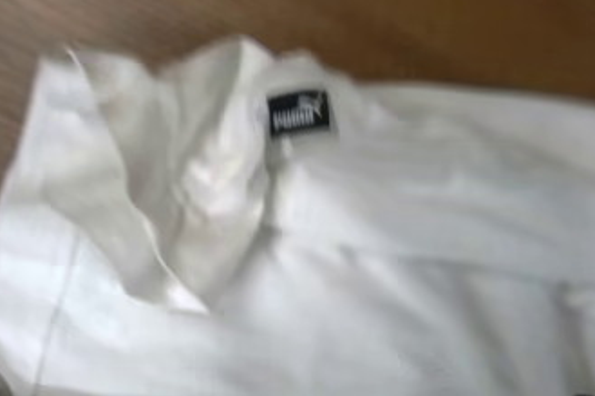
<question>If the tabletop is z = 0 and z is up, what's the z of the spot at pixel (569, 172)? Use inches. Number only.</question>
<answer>0.0</answer>
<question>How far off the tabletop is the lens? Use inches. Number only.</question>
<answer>8.0</answer>
